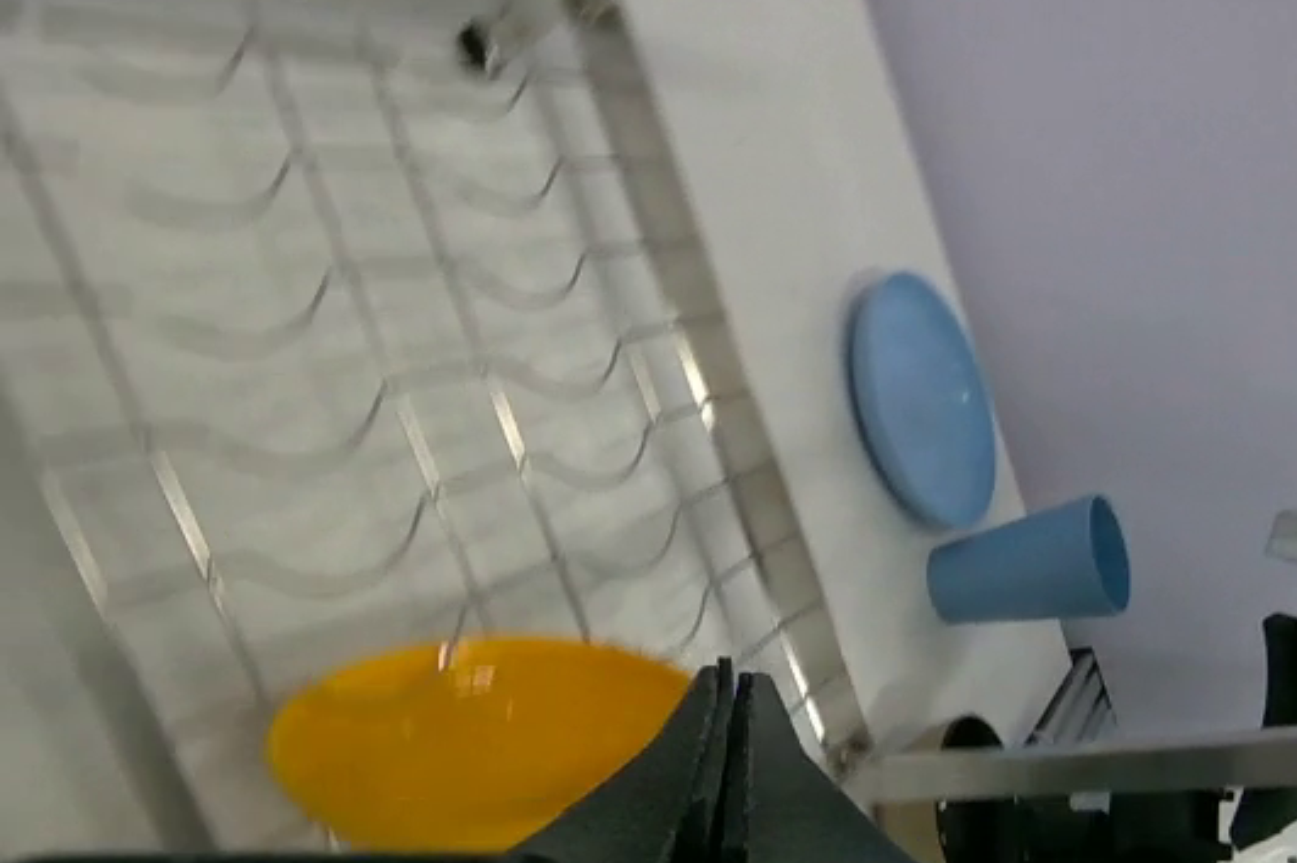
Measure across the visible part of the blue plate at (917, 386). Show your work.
Real size ~ 19.1 cm
Opposite edges: (884, 280), (959, 527)
Size in pixels = sqrt((959 - 884)**2 + (527 - 280)**2) = 258 px
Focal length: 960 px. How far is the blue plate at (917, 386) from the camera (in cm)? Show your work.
Depth = focal length * real size / size in pixels = 960 * 19.1 / 258 = 71.1 cm
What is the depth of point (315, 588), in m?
0.30
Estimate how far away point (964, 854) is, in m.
0.61
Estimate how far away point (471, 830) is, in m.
0.26
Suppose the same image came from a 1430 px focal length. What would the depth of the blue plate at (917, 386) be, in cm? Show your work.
Depth = focal length * real size / size in pixels = 1430 * 19.1 / 258 = 105.9 cm
